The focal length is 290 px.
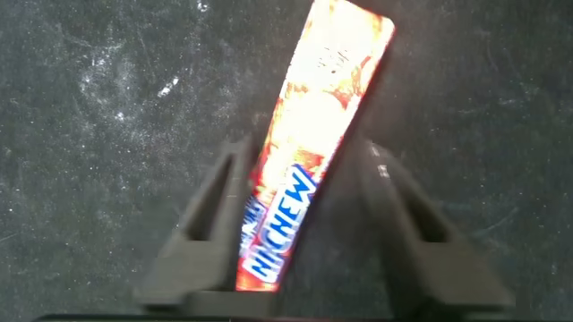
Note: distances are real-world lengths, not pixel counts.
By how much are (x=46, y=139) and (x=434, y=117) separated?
0.563 ft

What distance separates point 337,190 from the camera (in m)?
0.131

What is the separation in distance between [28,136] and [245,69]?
0.104m

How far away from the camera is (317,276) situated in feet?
0.461

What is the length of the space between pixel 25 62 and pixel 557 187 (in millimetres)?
236

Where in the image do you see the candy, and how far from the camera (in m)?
(308, 153), 0.107 m

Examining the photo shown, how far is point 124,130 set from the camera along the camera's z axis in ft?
0.421

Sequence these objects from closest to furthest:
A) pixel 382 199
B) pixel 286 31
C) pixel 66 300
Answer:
1. pixel 382 199
2. pixel 286 31
3. pixel 66 300

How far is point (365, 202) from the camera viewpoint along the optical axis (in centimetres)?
13.2

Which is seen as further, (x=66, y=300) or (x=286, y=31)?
(x=66, y=300)

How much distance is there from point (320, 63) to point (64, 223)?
140mm

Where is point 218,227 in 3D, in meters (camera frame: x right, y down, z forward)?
(-0.018, 0.017, 0.079)

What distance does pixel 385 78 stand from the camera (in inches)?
4.70

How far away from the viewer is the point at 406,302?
7.6 centimetres

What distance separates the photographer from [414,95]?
12.0cm

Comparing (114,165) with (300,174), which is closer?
(300,174)

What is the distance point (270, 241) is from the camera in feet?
0.380

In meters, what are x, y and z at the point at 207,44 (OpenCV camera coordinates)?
(-0.032, -0.049, 0.119)
